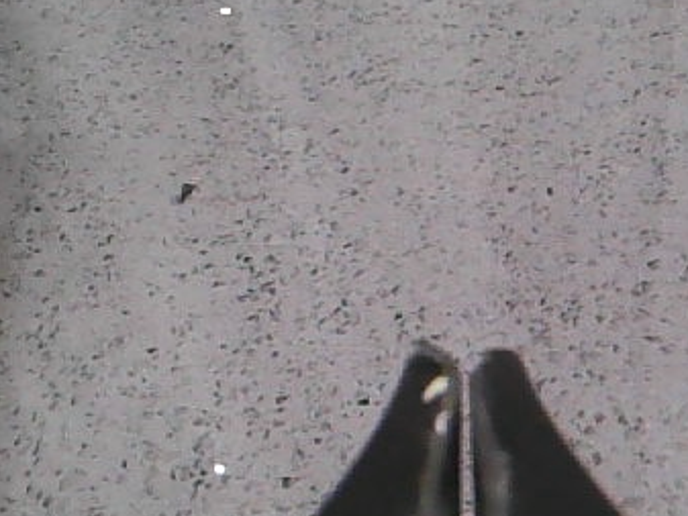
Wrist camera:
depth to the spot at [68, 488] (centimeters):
24.9
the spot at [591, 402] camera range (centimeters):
24.1
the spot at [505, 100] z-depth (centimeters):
31.8
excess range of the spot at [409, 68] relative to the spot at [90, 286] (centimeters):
4.6
